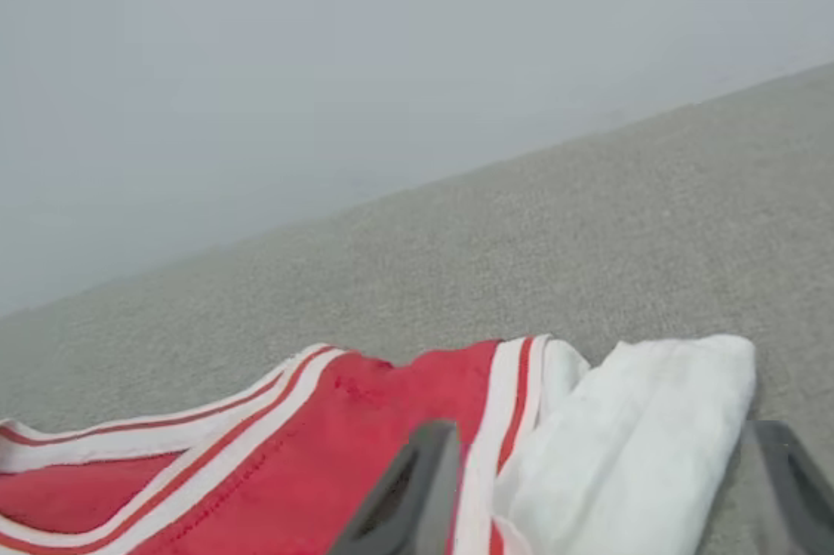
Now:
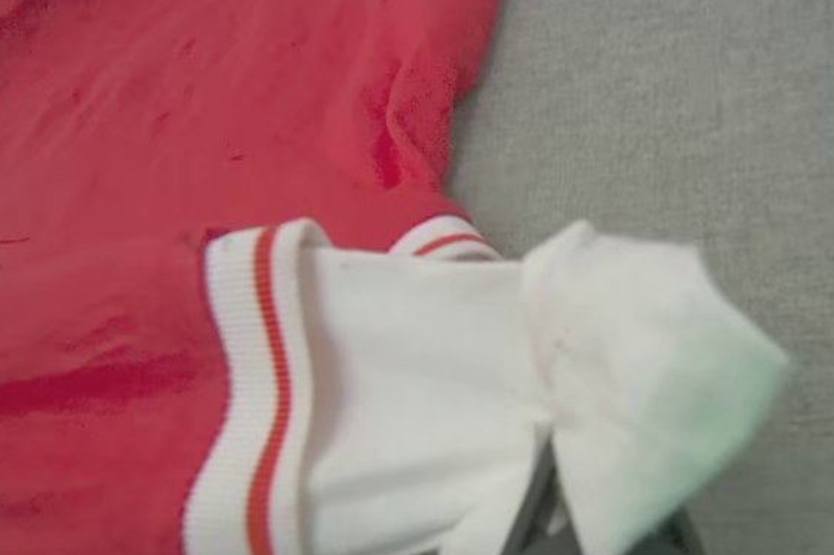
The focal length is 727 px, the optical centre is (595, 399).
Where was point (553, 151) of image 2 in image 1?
hidden
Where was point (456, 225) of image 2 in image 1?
out of view
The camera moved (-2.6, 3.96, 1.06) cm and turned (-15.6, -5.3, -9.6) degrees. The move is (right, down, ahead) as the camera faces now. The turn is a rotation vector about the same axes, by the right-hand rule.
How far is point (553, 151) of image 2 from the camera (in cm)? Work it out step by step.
Match in image 1: hidden, so can't triangulate
Depth ≈ 19.6 cm
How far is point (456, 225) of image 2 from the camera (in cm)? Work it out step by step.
Match in image 1: out of view, so can't triangulate
Depth ≈ 17.8 cm
